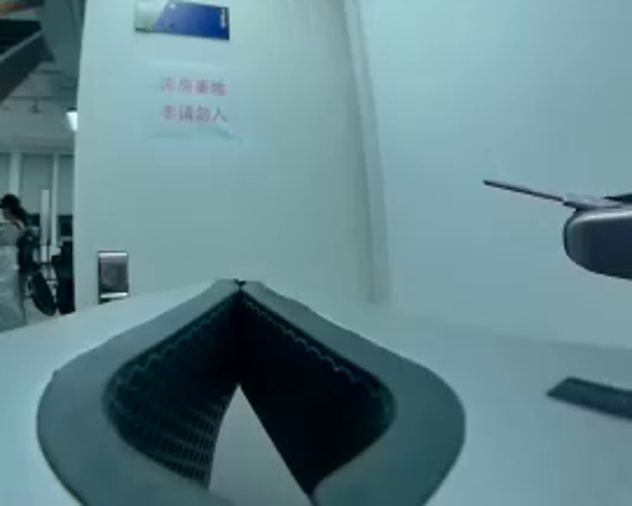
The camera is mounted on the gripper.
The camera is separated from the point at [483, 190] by 33.0 inches.
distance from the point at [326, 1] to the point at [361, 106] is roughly 15.5 inches
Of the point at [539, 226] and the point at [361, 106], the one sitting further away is the point at [361, 106].
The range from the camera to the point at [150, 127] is 30.3 inches.
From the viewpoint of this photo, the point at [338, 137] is 42.3 inches away.
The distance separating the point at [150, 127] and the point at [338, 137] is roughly 22.6 inches.
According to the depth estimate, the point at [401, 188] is 41.3 inches from the camera.
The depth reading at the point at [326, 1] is 39.4 inches.
